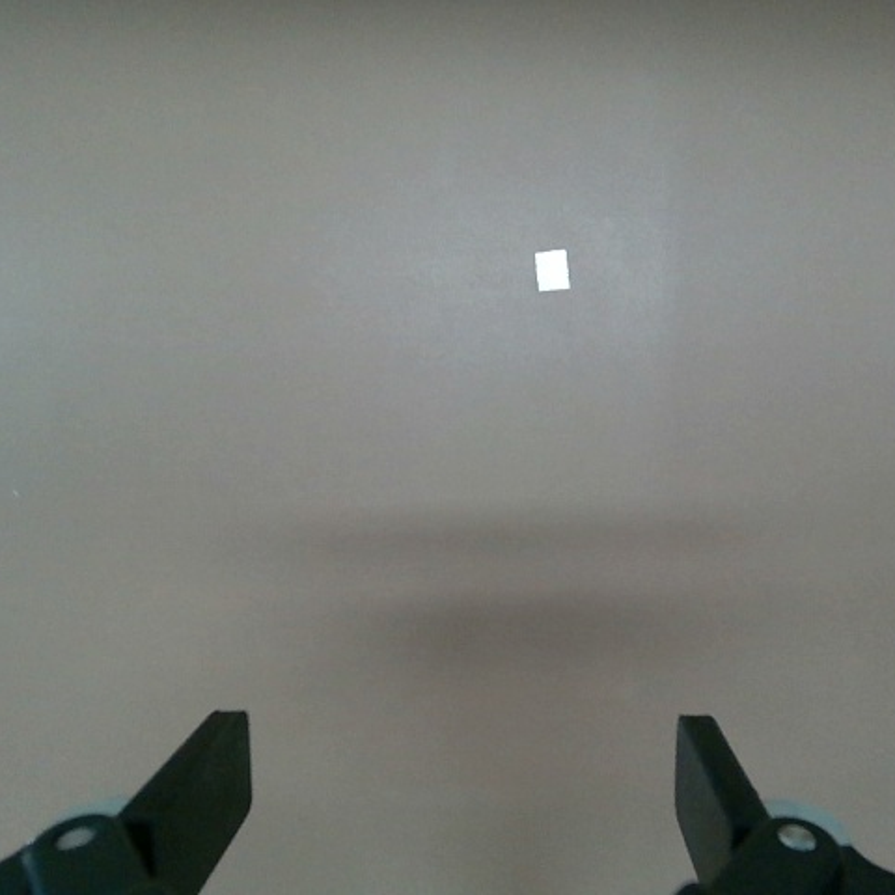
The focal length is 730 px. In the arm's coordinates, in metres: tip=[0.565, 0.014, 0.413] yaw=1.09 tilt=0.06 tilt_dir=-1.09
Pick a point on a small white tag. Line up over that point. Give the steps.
Small white tag: pixel (549, 261)
Going straight down, the gripper lands at: (517, 460)
Gap right in the image ≈ 0.027 m
Gap up in the image ≈ 0.154 m
Image right, in the arm's axes = (cos(yaw), sin(yaw)) = (cos(1.09), sin(1.09)) = (0.462, 0.887)
Image up, in the arm's axes = (-sin(yaw), cos(yaw)) = (-0.887, 0.462)
Move = gap right × image right + gap up × image up = 0.027 × (0.462, 0.887) + 0.154 × (-0.887, 0.462) = (-0.124, 0.095) m
Target = tip + move = (0.565, 0.014) + (-0.124, 0.095) = (0.441, 0.109) m
Distance to move = √((-0.124)² + 0.095²) = 0.156 m
Lined up already (within 0.02 m)? 0.156 ≥ 0.02, so no
